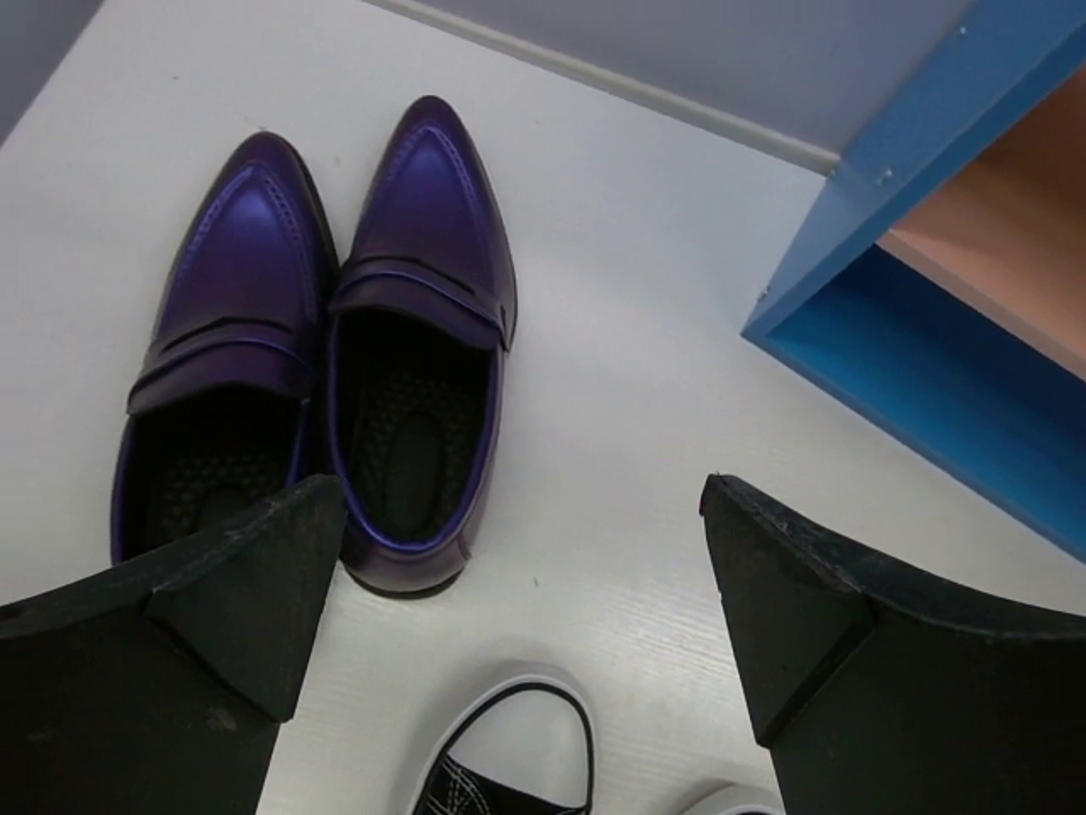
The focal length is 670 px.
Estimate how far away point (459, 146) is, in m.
0.40
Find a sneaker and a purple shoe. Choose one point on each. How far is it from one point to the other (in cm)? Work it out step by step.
Sneaker: pixel (515, 754), depth ~ 31.1 cm
Purple shoe: pixel (425, 301), depth ~ 32.1 cm
Difference in the image plane ~ 21.9 cm
Depth difference = 32.1 - 31.1 = 1.0 cm
Total distance = sqrt(difference in the image plane**2 + depth difference**2) = sqrt(21.9**2 + 1.0**2) = 21.9 cm
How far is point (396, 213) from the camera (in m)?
0.36
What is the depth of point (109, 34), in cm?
43.6
